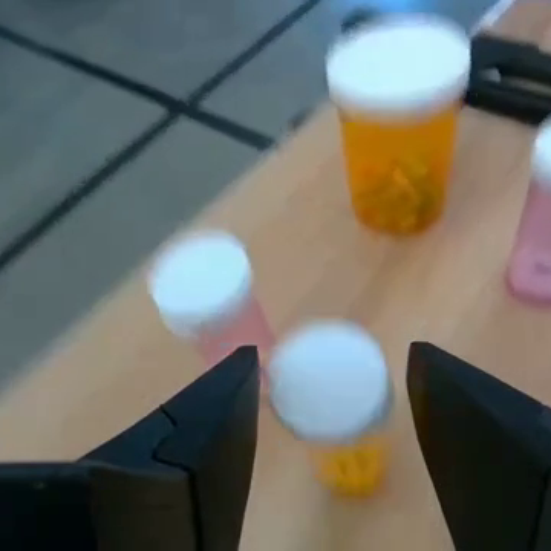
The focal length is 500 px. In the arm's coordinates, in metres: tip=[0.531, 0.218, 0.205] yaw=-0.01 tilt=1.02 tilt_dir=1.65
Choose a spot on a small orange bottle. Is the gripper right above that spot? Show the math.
Small orange bottle: at (331, 401)
Where the gripper would land: (332, 366)
Offset right in the image ≈ 0.000 m
Offset up in the image ≈ -0.009 m
Image right, in the arm's axes = (cos(yaw), sin(yaw)) = (cos(-0.01), sin(-0.01)) = (1.000, -0.010)
Image up, in the arm's axes = (-sin(yaw), cos(yaw)) = (0.010, 1.000)
Move = offset right · image right + offset up · image up = 0.000 · (1.000, -0.010) + (-0.009) · (0.010, 1.000) = (0.000, -0.009) m
Goal = tip + move = (0.531, 0.218) + (0.000, -0.009) = (0.531, 0.209) m
Length of the move = √(0.000² + (-0.009)²) = 0.009 m
Lined up (within 0.02 m)? 0.009 < 0.02, so yes
